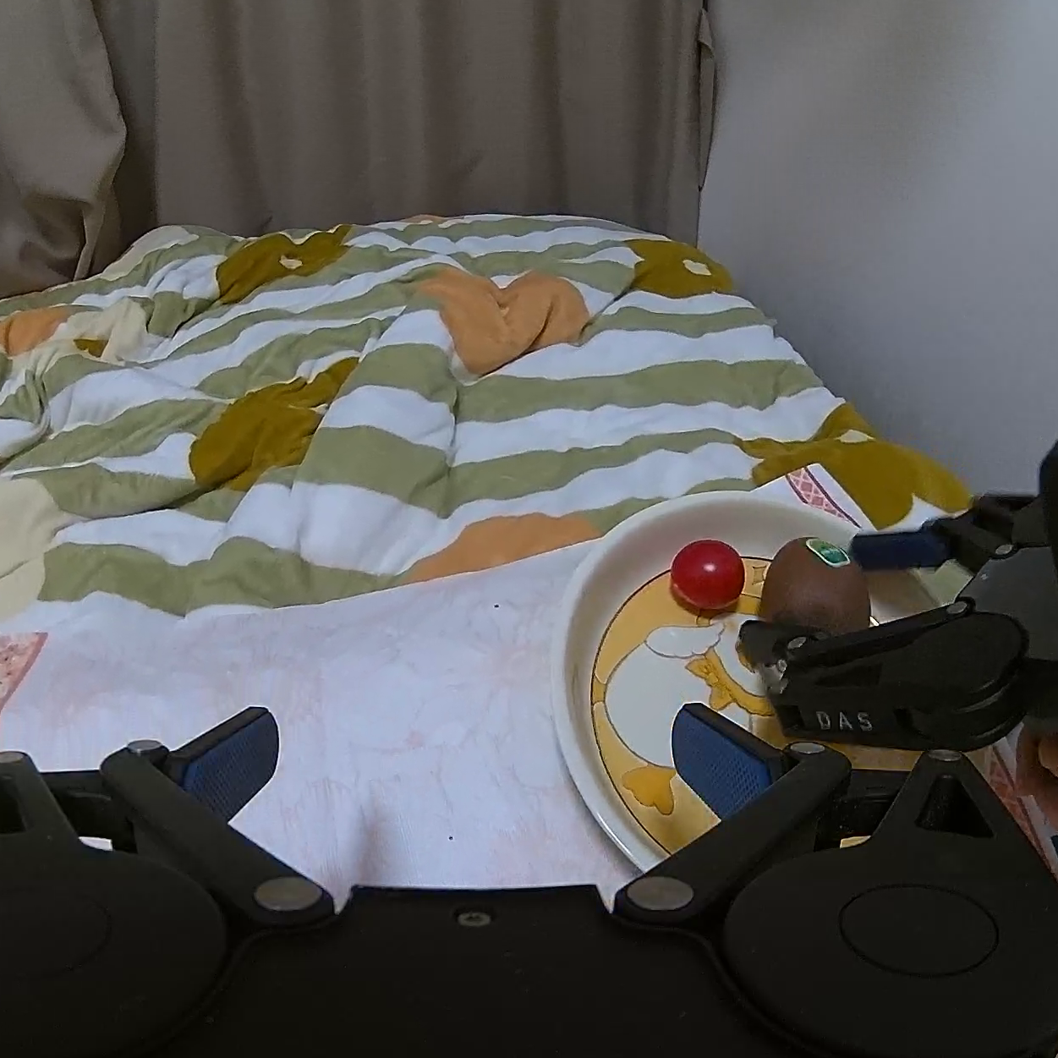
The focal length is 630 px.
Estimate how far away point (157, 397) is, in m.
0.657
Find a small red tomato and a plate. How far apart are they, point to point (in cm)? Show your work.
Small red tomato: at (707, 572), depth ~ 26.2 cm
Plate: at (632, 657), depth ~ 25.9 cm
Difference across the image ~ 5.0 cm
Depth difference = 26.2 - 25.9 = 0.3 cm
Distance = sqrt(difference across the image**2 + depth difference**2) = sqrt(5.0**2 + 0.3**2) = 5.0 cm
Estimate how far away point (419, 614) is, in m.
0.295
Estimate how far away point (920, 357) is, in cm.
68.6
